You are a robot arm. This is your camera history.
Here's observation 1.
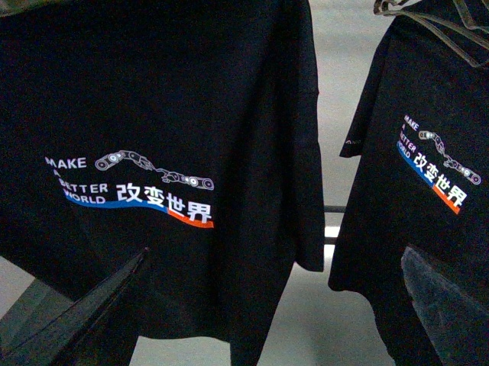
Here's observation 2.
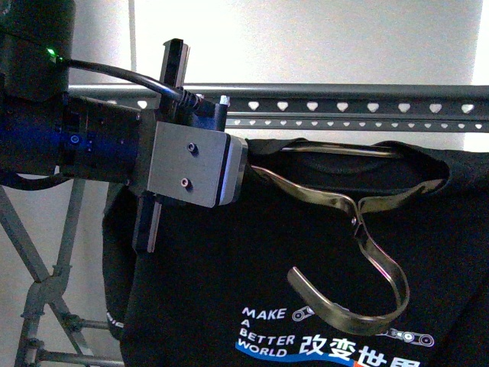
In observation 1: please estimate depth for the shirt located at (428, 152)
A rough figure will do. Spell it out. five hundred fifty millimetres
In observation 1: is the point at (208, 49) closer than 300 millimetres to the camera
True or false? true
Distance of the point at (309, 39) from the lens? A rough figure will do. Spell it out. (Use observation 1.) two hundred thirteen millimetres
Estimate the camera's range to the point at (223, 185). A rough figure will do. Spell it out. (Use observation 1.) three hundred thirteen millimetres
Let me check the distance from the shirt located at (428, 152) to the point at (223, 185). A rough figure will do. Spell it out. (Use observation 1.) four hundred thirty-three millimetres
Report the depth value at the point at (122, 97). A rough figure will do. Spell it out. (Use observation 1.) two hundred seventy-nine millimetres
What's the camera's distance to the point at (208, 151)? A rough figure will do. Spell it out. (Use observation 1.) two hundred eighty-eight millimetres
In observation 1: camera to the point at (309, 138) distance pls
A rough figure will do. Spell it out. two hundred fifty-four millimetres
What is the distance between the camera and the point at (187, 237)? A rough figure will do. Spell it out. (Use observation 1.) three hundred eighty millimetres
